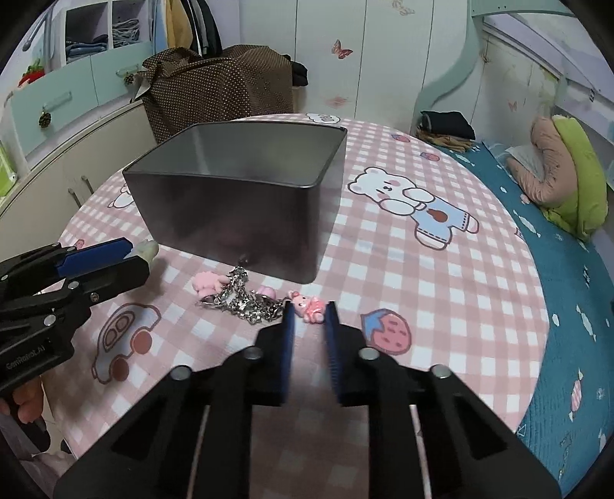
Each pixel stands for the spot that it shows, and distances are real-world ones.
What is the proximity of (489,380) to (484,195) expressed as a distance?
8.98 inches

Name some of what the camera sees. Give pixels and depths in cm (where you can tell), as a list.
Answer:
- pink pig charm (309, 305): 13.3 cm
- silver chain (245, 299)
- teal sheet (568, 268)

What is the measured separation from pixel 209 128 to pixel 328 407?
8.98 inches

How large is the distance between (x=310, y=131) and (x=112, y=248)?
167 mm

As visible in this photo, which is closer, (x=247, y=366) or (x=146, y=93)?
(x=247, y=366)

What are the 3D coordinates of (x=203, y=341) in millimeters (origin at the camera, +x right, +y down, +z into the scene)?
(-58, 52, 117)

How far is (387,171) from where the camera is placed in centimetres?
25.0

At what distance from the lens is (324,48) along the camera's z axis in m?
1.020

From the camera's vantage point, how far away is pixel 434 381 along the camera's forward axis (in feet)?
0.197

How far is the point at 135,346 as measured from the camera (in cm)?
10.9

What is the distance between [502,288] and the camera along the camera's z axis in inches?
5.40

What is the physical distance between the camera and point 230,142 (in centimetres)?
19.1

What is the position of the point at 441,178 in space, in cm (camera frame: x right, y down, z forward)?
(16.5, -8.7, 24.8)

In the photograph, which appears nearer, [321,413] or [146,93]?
[321,413]

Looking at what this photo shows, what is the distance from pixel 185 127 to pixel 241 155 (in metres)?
0.818

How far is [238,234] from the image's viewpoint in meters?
0.131

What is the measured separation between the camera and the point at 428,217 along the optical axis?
0.193 m

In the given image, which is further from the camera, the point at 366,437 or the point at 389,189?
the point at 389,189
